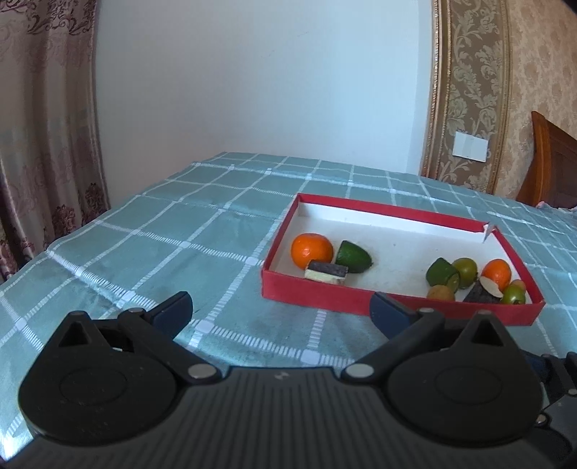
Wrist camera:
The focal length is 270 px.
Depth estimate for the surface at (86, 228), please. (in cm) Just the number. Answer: 34.0
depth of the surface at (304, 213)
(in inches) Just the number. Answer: 15.1
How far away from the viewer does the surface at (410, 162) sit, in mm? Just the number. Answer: 880
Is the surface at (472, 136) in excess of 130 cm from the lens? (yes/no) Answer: no
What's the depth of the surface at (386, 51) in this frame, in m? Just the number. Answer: 0.723
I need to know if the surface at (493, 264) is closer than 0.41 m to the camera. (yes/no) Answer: yes
